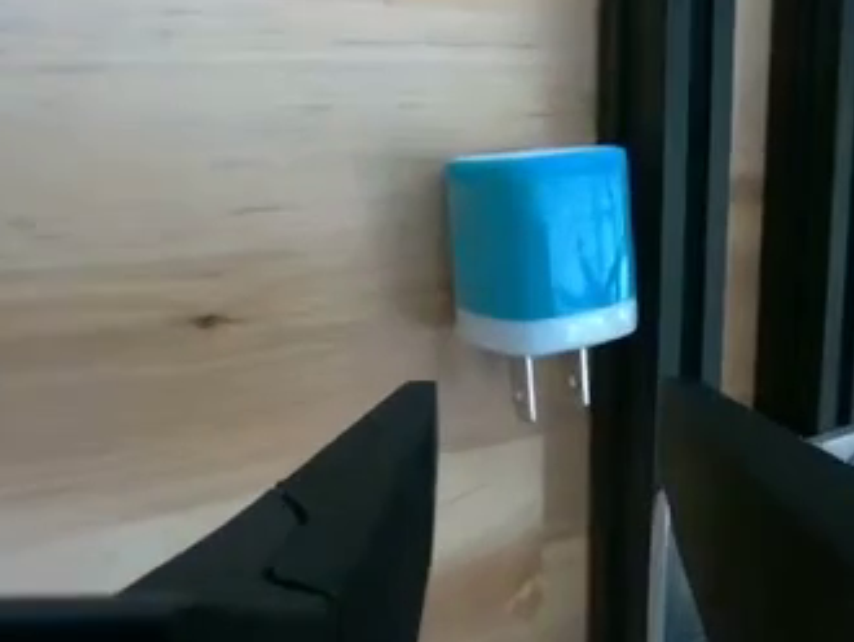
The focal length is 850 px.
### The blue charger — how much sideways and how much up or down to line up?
0.1 cm to the left, 0.9 cm up

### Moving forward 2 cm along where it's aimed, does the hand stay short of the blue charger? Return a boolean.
true

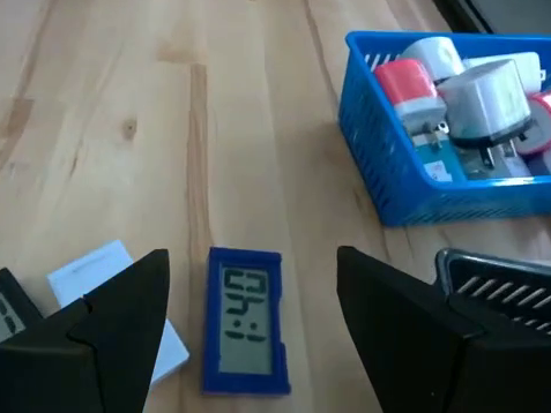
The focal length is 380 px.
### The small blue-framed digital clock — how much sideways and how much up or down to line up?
0.2 cm to the left, 4.8 cm down

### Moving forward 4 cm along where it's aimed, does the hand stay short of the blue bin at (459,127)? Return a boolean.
true

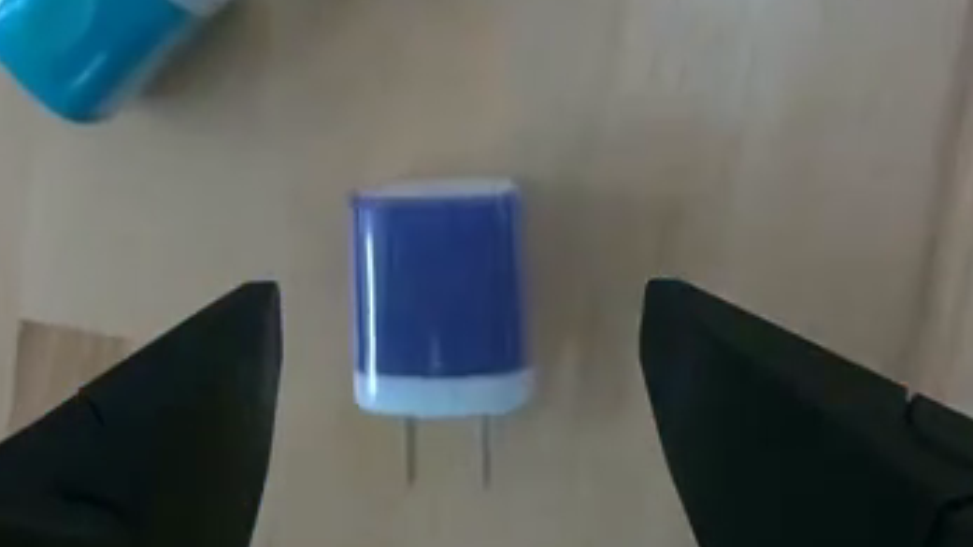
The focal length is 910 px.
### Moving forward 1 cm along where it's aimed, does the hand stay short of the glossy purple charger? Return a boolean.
true

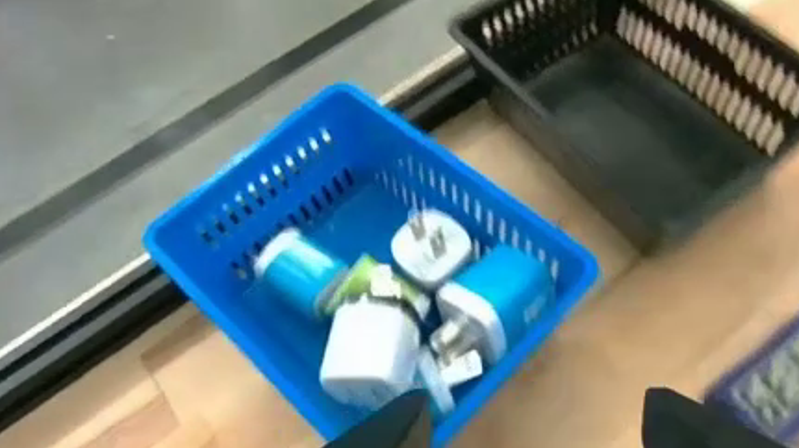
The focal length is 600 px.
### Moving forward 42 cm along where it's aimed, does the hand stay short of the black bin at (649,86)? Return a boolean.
false

